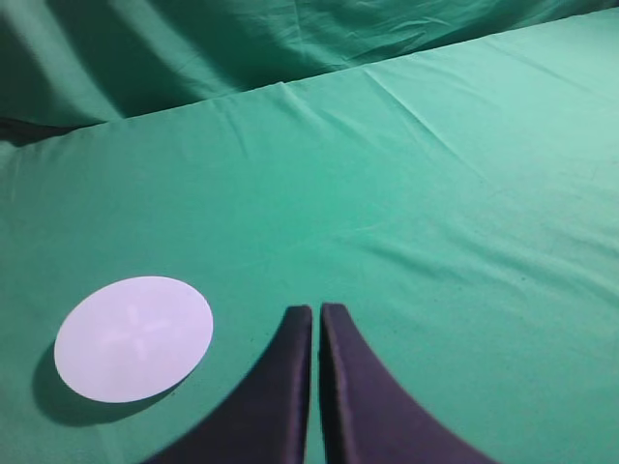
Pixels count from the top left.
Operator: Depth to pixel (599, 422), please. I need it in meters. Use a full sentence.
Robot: The distance from the camera to pixel (599, 422) comes out to 0.303 meters.
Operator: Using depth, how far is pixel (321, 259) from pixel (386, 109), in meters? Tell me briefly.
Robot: Between pixel (321, 259) and pixel (386, 109), the distance is 0.302 meters.
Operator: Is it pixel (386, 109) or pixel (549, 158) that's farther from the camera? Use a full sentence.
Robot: Comparing pixel (386, 109) with pixel (549, 158), the object at greater depth is pixel (386, 109).
